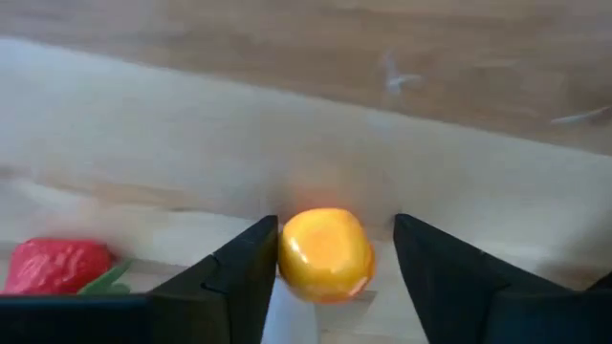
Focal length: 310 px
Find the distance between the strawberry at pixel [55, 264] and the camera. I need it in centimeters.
Roughly 10.8 cm from the viewpoint.
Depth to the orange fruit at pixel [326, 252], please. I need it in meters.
0.092 m.
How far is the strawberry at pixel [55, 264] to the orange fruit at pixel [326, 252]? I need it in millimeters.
~97 mm
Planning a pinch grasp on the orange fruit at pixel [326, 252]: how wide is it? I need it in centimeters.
The orange fruit at pixel [326, 252]: about 2.9 cm.
